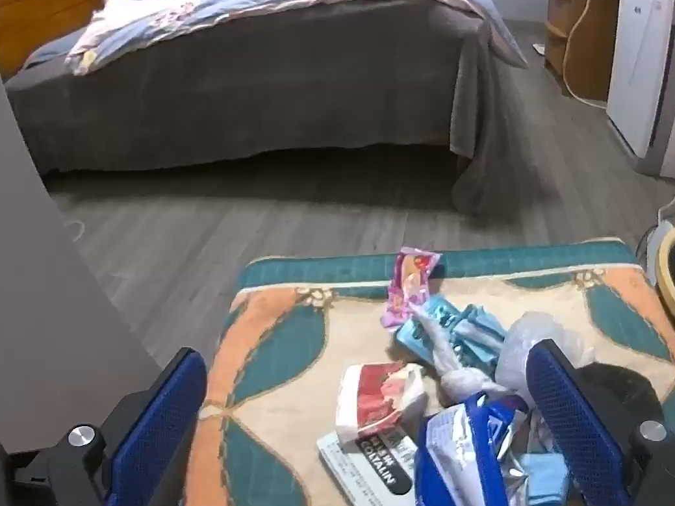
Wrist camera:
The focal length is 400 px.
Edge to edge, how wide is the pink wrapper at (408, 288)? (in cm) Roughly 4.3 centimetres
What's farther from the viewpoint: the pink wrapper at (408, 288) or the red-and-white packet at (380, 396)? The pink wrapper
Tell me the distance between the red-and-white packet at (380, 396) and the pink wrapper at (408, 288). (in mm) Roughly 139 millimetres
